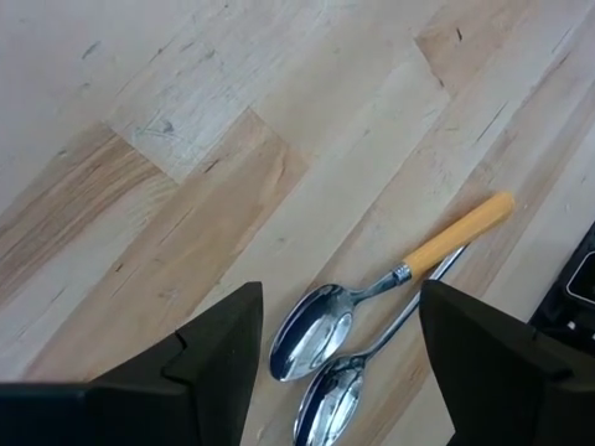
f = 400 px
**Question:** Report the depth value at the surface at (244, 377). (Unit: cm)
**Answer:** About 8.6cm.

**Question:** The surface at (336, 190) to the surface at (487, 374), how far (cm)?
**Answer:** About 14.9cm.

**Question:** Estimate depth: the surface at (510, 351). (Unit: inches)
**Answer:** About 2.6in.

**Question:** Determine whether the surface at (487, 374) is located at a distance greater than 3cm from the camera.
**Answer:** Yes.

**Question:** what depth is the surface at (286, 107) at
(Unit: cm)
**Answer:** About 19.3cm.

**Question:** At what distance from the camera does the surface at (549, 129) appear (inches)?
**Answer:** About 11.0in.

